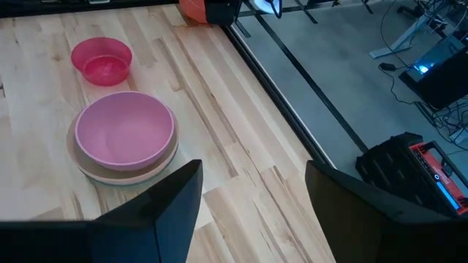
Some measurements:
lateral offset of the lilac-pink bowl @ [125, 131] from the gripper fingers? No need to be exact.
left: 21 cm
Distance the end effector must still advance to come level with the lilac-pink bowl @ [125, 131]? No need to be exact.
~32 cm
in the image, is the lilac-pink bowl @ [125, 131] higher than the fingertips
yes
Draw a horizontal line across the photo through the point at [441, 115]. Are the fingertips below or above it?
below
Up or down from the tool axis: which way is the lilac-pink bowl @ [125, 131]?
down
